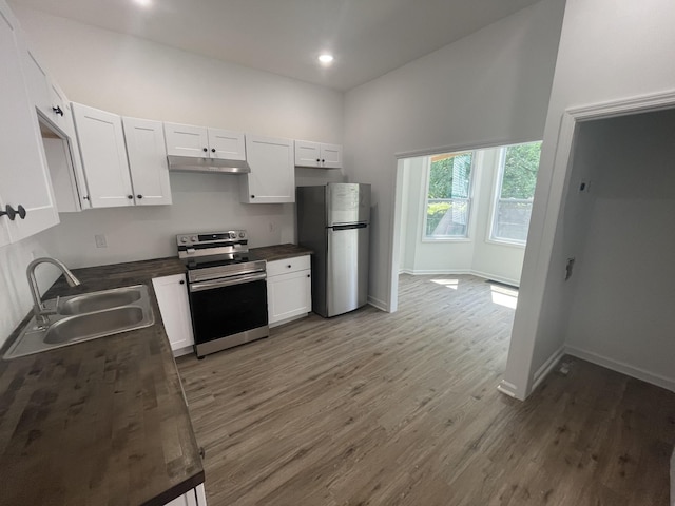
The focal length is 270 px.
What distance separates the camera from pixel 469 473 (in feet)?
5.34

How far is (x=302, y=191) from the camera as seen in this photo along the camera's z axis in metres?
3.53

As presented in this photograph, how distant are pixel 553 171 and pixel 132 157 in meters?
3.29

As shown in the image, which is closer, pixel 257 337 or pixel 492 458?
pixel 492 458

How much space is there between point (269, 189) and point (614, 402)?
3697 mm

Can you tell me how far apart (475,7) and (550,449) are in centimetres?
319

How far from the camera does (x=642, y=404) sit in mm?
2160

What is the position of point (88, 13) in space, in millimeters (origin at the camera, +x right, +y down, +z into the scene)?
(-1951, -1877, 2145)

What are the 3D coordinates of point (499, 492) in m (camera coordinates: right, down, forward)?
(0.90, 1.33, 1.53)

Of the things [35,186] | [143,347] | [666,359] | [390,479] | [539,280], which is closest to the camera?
[35,186]

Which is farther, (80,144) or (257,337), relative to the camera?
(257,337)

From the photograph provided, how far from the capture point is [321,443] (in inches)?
71.7

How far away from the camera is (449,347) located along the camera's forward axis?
2928 millimetres

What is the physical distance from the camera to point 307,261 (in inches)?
132

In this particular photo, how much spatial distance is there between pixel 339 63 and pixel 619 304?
12.1ft

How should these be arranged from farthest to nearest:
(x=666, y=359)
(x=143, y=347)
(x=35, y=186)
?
(x=666, y=359) > (x=143, y=347) > (x=35, y=186)

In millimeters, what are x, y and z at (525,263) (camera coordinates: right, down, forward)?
(1421, 76, 2070)

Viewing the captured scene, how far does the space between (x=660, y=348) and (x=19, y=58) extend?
446cm

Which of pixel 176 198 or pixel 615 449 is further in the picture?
pixel 176 198

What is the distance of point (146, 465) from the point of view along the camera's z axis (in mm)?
736

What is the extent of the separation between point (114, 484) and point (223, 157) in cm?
272

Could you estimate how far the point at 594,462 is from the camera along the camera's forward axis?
1695 mm

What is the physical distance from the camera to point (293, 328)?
3.31m
